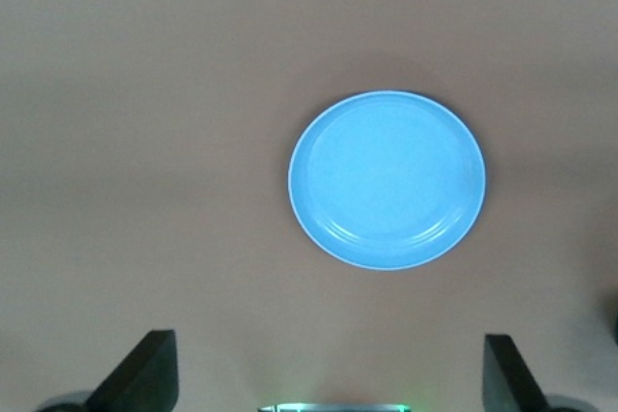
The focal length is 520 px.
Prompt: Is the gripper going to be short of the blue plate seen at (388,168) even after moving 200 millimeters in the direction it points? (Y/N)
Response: Y.

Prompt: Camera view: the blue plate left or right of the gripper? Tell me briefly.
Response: Easy: right.

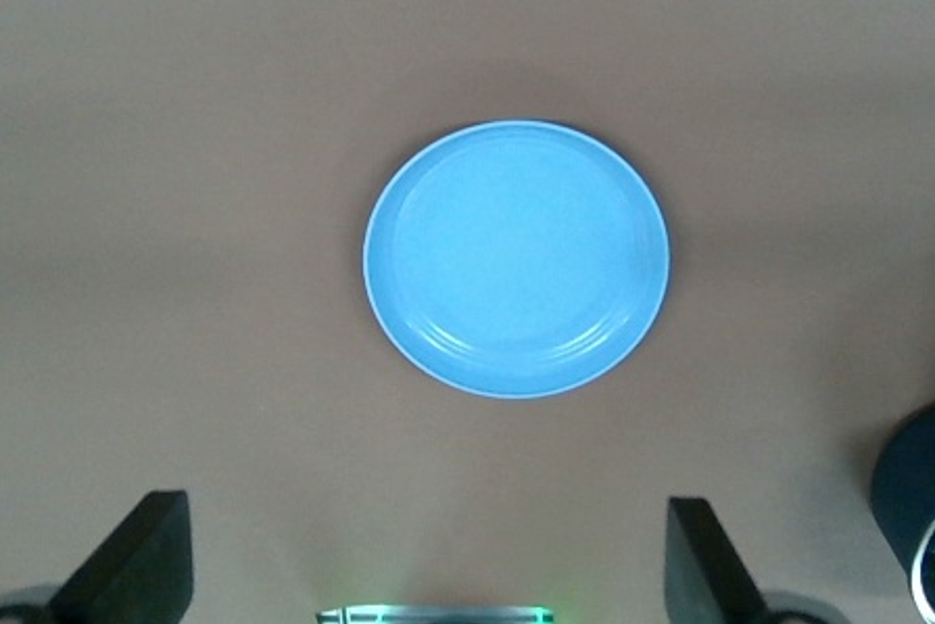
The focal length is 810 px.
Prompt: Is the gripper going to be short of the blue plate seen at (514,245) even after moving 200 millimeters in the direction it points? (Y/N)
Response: Y.

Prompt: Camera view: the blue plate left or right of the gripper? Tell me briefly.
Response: Easy: right.

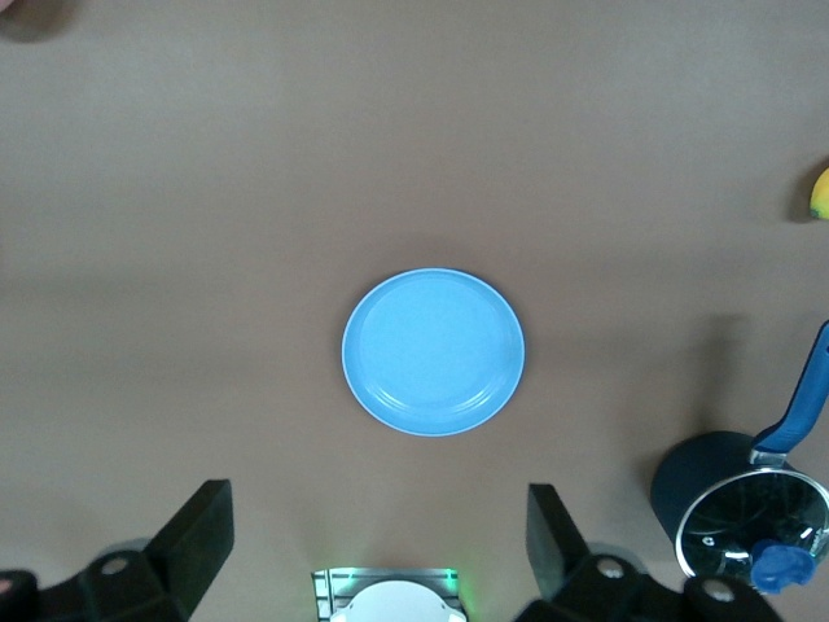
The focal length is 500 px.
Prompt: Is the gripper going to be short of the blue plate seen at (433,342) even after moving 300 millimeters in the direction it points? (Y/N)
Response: Y.

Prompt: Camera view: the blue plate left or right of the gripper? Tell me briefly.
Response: Easy: right.

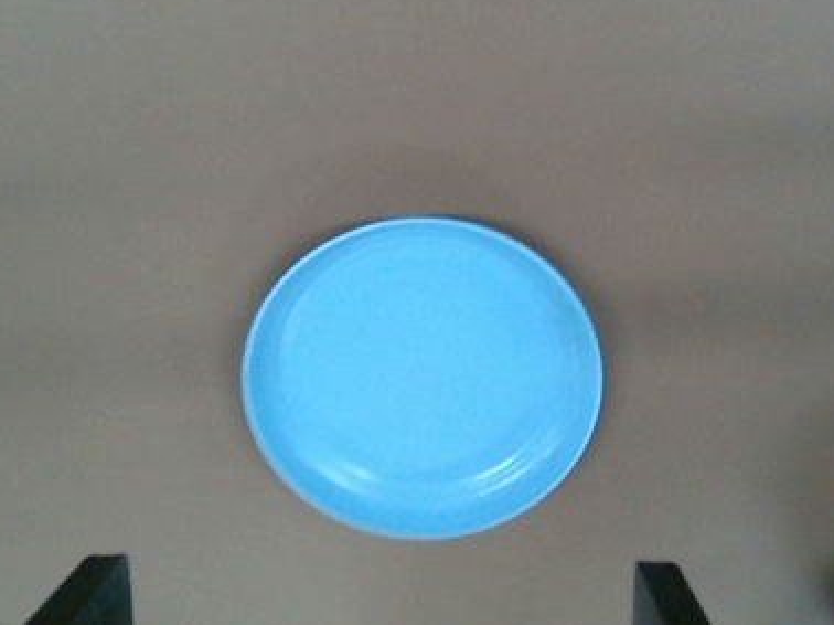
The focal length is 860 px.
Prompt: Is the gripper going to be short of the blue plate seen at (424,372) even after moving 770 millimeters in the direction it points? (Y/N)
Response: N.

